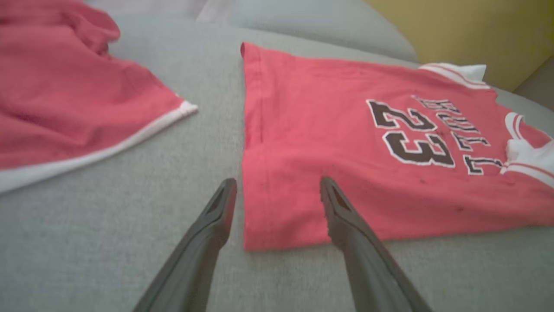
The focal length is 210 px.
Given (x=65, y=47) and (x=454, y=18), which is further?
(x=454, y=18)

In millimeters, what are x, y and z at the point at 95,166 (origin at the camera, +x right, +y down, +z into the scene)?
(-131, 1, 149)

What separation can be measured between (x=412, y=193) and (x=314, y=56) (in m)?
0.250

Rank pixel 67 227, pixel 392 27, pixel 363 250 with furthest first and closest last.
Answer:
pixel 392 27 > pixel 67 227 > pixel 363 250

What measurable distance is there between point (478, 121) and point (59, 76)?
18.36 inches

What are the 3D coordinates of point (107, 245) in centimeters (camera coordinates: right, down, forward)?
(-10.5, 4.9, 12.7)

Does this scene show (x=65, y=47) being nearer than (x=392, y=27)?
Yes

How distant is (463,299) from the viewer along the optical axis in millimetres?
153

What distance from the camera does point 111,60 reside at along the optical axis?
170 millimetres

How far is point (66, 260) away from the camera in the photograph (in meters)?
0.118

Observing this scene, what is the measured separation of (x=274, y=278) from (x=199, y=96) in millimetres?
179

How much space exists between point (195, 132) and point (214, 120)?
0.87 inches

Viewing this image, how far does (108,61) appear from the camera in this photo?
6.55 inches

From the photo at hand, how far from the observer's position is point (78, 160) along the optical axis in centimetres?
14.3

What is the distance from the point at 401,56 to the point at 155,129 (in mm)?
691

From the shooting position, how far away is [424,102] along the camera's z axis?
0.908 feet

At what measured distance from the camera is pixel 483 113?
0.983 feet

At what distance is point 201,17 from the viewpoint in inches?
52.27

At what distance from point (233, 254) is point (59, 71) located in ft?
0.627

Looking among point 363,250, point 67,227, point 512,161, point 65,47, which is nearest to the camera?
point 363,250

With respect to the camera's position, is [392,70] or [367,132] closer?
[367,132]

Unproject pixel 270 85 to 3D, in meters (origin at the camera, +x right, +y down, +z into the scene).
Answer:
(-0.006, -0.084, 0.222)

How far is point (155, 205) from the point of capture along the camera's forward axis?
144mm
